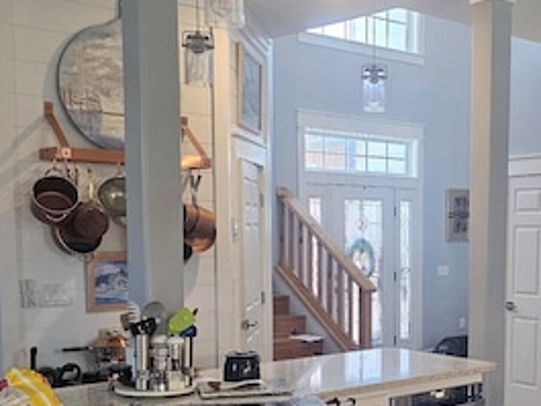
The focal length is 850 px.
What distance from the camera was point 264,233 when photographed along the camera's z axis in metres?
5.95

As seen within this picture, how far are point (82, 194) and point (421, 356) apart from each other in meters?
1.94

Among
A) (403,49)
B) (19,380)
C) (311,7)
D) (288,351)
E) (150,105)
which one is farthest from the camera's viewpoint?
(403,49)

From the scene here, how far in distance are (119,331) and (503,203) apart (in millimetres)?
2184

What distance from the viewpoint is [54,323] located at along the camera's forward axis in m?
4.55

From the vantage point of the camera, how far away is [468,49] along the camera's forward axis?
952 centimetres

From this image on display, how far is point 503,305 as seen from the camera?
4585mm

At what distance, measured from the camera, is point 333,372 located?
357 cm

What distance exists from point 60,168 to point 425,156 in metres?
5.26

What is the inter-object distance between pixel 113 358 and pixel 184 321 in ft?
4.49

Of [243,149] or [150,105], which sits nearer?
[150,105]

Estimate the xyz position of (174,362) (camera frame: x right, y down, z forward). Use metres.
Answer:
(-0.35, 0.59, 3.22)

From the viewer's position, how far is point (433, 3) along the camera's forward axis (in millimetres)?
5211

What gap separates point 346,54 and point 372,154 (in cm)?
101

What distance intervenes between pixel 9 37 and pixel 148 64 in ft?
4.37

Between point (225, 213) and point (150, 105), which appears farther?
point (225, 213)

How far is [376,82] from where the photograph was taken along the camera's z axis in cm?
512

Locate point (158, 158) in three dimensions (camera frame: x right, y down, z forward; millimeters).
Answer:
(-429, -167, 3524)

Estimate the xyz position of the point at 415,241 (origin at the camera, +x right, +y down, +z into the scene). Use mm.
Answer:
(1531, 404, 8953)

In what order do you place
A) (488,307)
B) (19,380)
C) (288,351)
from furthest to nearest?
(288,351), (488,307), (19,380)

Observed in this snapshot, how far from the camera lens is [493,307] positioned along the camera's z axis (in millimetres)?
4543

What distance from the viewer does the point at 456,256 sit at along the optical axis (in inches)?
360

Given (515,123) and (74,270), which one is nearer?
(74,270)
